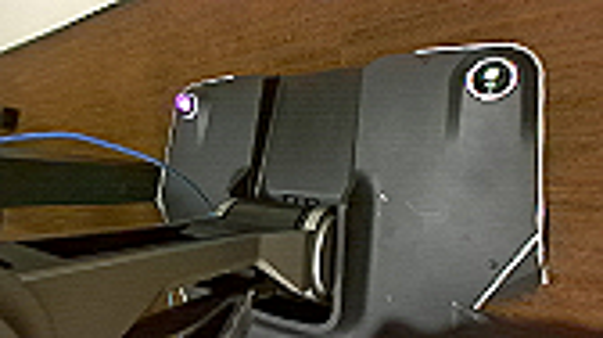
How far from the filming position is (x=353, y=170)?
48.0 cm

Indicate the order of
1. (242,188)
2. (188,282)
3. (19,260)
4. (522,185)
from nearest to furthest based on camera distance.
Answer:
1. (19,260)
2. (188,282)
3. (522,185)
4. (242,188)

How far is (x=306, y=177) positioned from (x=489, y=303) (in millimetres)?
310

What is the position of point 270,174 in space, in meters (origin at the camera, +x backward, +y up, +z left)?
(-0.586, -0.010, 0.054)

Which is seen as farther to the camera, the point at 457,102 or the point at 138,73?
the point at 138,73

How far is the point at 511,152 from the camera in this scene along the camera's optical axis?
0.396 m

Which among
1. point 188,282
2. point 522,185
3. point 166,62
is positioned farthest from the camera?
point 166,62

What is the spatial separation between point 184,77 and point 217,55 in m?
0.136

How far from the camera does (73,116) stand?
1.258m

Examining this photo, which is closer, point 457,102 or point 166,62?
point 457,102

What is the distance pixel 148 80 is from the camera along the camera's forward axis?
42.58 inches

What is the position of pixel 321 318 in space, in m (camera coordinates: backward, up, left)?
(-0.458, -0.211, -0.029)

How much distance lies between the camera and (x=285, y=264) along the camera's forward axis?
0.360 meters

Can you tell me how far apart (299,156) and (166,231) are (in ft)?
0.949

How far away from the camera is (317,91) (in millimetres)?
589

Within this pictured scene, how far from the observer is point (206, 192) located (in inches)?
23.73

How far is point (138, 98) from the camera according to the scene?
1.103 m

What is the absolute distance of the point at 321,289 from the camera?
0.405m

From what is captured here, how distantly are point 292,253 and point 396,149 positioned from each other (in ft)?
0.684

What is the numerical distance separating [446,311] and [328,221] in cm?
17.7

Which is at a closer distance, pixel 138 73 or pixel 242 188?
pixel 242 188

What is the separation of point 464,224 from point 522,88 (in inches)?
7.20

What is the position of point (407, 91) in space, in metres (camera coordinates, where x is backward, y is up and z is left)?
(-0.464, 0.110, -0.152)
